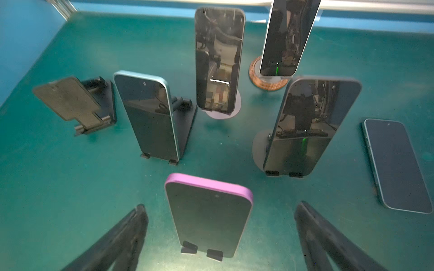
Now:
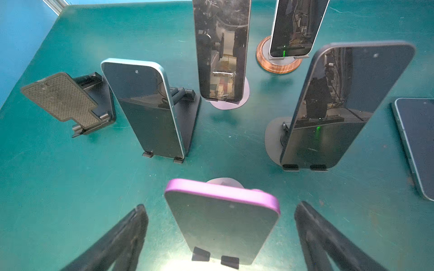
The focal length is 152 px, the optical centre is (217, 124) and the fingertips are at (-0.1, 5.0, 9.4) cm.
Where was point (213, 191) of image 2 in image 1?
[203, 183]
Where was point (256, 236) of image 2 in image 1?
[237, 228]
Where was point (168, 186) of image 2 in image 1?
[167, 179]
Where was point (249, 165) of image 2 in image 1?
[237, 170]
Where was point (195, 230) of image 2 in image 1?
[186, 223]
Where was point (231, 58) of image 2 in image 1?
[227, 67]
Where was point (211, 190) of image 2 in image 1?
[204, 182]
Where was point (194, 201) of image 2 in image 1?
[189, 192]
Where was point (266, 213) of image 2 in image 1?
[244, 204]
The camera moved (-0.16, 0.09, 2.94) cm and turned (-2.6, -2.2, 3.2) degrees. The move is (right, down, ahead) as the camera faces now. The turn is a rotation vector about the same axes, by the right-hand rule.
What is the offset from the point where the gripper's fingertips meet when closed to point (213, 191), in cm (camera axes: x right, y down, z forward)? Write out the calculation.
In image 1: (203, 183)
Lens distortion: small
Without the rotation = (203, 183) rotated by (2.6, 2.2, -3.2) degrees = (212, 176)
Shift in y = 176 - 191 = -15 px
Pixels from centre = 176 - 124 = 52 px
Depth = (focal length * move down - pixels from centre * move ahead) / shift = (152 * 0.09 - 52 * 2.94) / (-15) = (13.68 - 152.88) / (-15) = -139.2 / (-15) = 9.3 cm
Right of the camera: about -0.3 cm
Down from the camera: about 3.8 cm
From the fingertips = (right, down, depth) - fingertips = (-0.3, 3.8, 9.3) - (-0.1, 5.0, 9.4) = (-0.2, -1.2, -0.1) cm
Would the fingertips close on that exact spot? maybe
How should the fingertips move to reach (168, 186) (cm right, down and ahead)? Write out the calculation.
In image 1: (167, 179)
Lens distortion: small
Without the rotation = (167, 179) rotated by (2.6, 2.2, -3.2) degrees = (177, 173)
Shift in y = 173 - 186 = -13 px
Pixels from centre = 173 - 124 = 49 px
Depth = (focal length * move down - pixels from centre * move ahead) / shift = (152 * 0.09 - 49 * 2.94) / (-13) = (13.68 - 144.06) / (-13) = -130.38 / (-13) = 10.0 cm
Right of the camera: about -3.3 cm
Down from the camera: about 3.8 cm
From the fingertips = (right, down, depth) - fingertips = (-3.3, 3.8, 10.0) - (-0.1, 5.0, 9.4) = (-3.2, -1.2, 0.6) cm
Would the fingertips close on that exact spot? maybe
